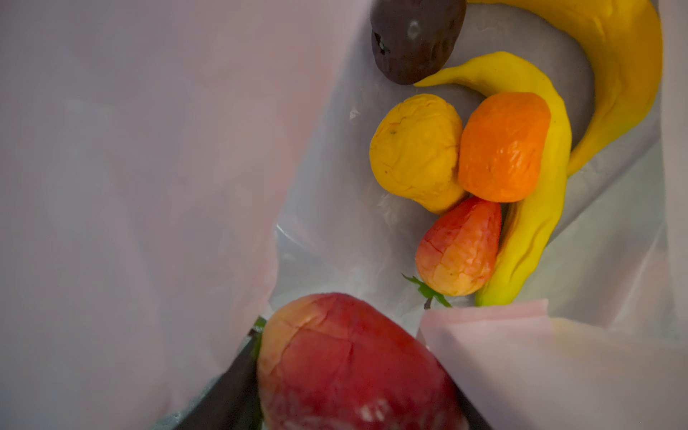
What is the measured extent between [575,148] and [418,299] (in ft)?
0.519

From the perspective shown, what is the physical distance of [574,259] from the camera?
18.4cm

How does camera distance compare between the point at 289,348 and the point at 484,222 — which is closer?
the point at 289,348

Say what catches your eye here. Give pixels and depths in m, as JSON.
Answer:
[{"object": "maroon ball", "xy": [417, 37], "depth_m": 0.143}, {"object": "yellow fruit", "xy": [417, 149], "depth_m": 0.142}, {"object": "strawberry", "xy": [459, 249], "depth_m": 0.155}, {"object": "red-yellow apple", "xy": [350, 364], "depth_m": 0.066}, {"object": "orange fruit", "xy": [502, 146], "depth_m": 0.123}]

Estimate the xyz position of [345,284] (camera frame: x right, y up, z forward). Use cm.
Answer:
(-0.2, -6.5, 23.3)

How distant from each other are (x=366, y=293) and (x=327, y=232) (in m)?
0.066

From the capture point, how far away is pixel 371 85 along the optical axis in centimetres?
19.6

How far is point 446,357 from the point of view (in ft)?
0.300

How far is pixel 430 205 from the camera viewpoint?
6.61 inches

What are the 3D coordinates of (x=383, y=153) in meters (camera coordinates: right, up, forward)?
(0.023, 0.034, 0.153)

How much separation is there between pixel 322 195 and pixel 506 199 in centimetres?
14.2

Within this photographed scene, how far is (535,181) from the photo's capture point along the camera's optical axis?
0.131 meters

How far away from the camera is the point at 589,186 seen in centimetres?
17.3

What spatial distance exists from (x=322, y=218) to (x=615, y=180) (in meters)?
0.221

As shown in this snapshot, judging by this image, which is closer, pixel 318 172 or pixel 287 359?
pixel 287 359

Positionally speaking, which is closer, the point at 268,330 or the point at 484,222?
the point at 268,330

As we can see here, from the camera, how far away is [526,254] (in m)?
0.165

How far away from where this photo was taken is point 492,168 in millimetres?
129
